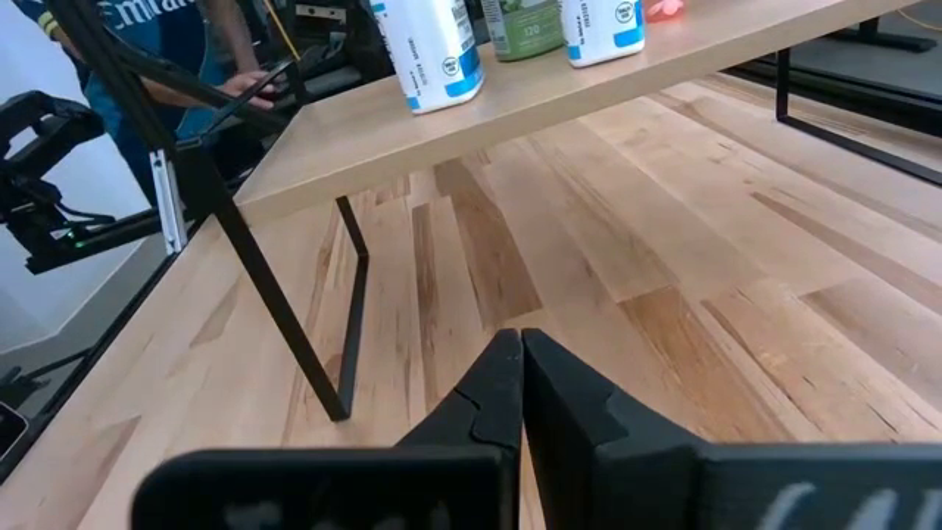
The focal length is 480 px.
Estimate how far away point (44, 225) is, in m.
0.687
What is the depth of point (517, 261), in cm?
37.5
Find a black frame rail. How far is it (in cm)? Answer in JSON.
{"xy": [112, 61], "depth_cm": 58.5}
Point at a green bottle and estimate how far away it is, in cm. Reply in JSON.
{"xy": [524, 27], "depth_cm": 27.3}
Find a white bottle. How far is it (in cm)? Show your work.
Position in the image: (427, 30)
Edge pixels: (392, 59), (473, 32)
Span in pixels = √((473 - 392)² + (59 - 32)²) = 85 px
Real span ≈ 4.3 cm
Depth = focal length · real span / span in pixels = 480 · 4.3 / 85 = 24.3 cm
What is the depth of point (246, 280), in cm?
48.2
